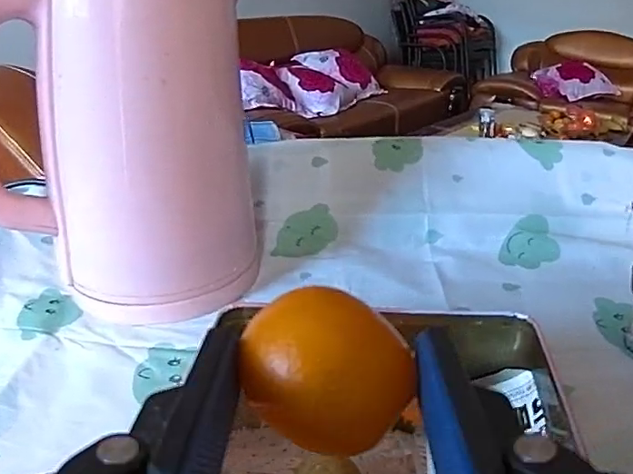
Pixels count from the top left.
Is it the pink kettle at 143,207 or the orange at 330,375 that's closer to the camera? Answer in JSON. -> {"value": "orange"}
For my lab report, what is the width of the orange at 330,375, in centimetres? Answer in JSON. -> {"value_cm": 3.7}
